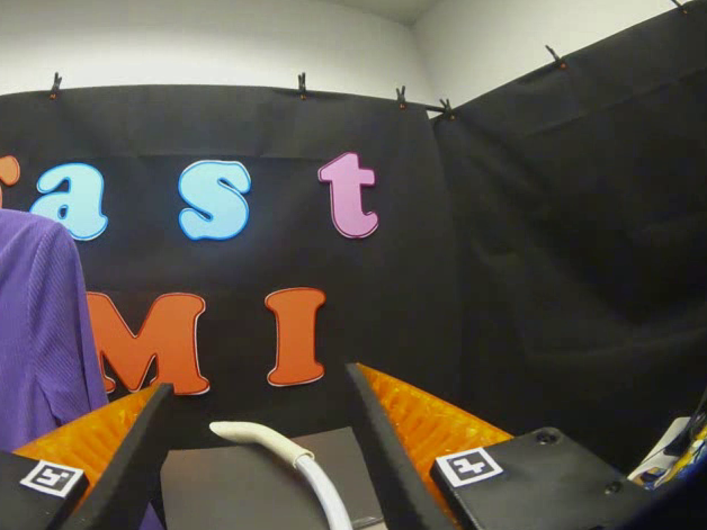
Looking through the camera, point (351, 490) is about 44.7cm away.
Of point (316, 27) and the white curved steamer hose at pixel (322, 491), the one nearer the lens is the white curved steamer hose at pixel (322, 491).
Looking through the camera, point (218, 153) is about 92.3cm away.
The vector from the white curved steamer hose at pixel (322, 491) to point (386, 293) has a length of 73.6cm.
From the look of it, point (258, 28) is 129.3cm from the camera.
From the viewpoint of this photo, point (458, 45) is 157.7cm away.
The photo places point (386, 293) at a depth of 109.2cm.
